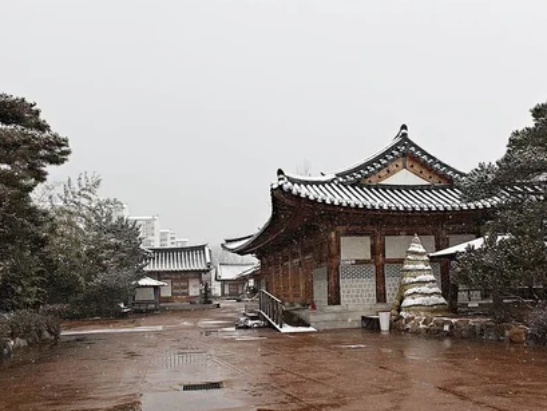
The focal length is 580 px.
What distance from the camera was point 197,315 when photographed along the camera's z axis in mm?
33734

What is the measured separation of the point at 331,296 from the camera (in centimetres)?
1829

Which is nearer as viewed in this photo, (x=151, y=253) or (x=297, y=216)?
(x=297, y=216)

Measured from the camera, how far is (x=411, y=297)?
1615 centimetres

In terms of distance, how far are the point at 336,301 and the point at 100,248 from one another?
19.8 m

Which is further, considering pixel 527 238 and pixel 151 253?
pixel 151 253

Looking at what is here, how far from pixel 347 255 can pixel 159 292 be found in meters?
32.6

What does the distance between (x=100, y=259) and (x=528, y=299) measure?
85.6ft

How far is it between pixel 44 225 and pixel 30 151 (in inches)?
140

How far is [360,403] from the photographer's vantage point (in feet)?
21.5

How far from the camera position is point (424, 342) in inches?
512

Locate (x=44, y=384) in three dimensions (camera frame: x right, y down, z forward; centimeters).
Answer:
(-347, 274, 909)

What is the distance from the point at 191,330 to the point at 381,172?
8.89 meters

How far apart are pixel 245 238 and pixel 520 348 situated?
103ft

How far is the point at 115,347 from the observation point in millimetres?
15264

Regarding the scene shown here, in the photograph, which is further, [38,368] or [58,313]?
[58,313]

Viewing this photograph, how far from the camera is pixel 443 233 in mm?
19119

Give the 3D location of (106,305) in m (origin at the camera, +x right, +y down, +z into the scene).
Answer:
(-9.54, 5.78, 34.04)

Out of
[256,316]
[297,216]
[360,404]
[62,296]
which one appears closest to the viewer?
[360,404]

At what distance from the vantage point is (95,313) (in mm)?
34152

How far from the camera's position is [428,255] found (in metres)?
17.2

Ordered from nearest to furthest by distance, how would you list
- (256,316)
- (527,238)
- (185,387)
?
(185,387)
(527,238)
(256,316)

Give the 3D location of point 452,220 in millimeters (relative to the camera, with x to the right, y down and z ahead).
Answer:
(6086, 500, 19176)
